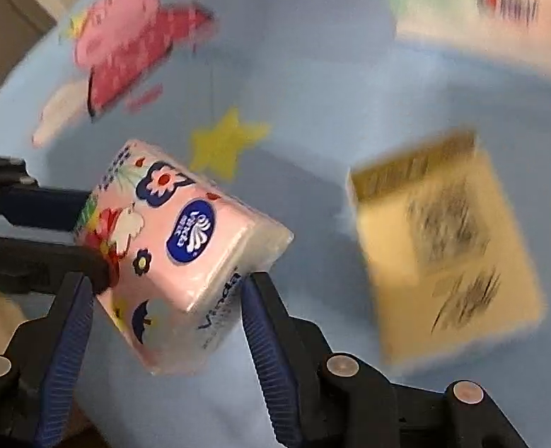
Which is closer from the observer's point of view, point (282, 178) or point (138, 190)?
point (138, 190)

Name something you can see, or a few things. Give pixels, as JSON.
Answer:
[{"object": "yellow packet", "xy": [448, 241]}]

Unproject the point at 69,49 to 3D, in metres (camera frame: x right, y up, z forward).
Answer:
(-0.209, 0.181, 0.389)

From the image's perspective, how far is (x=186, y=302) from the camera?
115 millimetres

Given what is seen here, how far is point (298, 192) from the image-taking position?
0.197 metres

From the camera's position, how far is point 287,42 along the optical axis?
0.820 ft

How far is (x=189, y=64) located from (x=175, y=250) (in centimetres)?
20.0

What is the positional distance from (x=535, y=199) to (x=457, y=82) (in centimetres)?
6.8

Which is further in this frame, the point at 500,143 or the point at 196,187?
the point at 500,143

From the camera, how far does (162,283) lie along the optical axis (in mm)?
120

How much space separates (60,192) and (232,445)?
0.404ft

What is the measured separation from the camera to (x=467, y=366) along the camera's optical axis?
134 mm

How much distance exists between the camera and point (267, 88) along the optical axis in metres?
0.238

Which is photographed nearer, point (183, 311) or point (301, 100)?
point (183, 311)

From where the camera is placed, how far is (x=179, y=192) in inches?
5.08

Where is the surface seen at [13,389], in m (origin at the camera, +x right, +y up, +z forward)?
(-0.046, -0.033, 0.067)

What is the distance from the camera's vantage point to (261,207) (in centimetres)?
20.2

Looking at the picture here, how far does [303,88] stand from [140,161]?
116 mm
